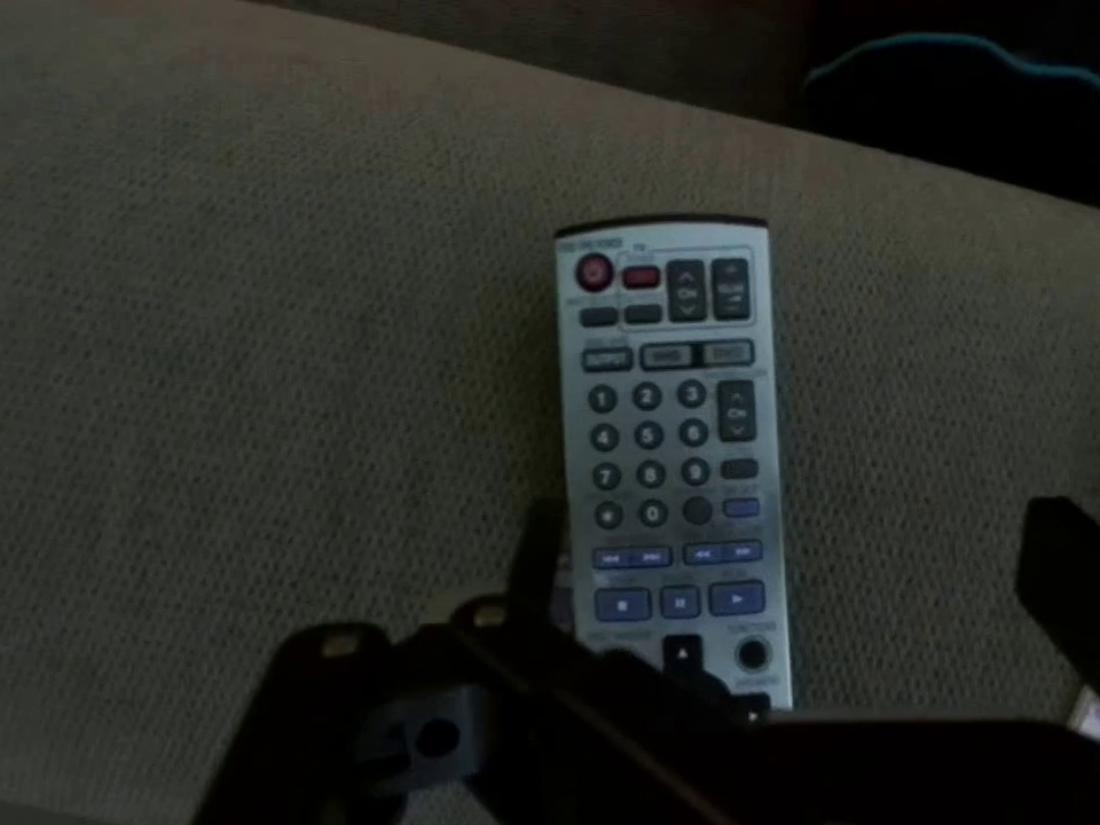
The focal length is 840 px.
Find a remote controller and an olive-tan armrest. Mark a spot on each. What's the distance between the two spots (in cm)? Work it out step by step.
Remote controller: at (674, 458), depth ≈ 20.7 cm
Olive-tan armrest: at (307, 288), depth ≈ 22.3 cm
Gap across the image ≈ 10.6 cm
Depth gap = 22.3 − 20.7 = 1.6 cm
Total distance = √(gap across the image² + depth gap²) = √(10.6² + 1.6²) = 10.7 cm
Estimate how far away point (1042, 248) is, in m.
0.251
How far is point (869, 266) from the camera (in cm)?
24.5
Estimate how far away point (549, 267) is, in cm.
22.9
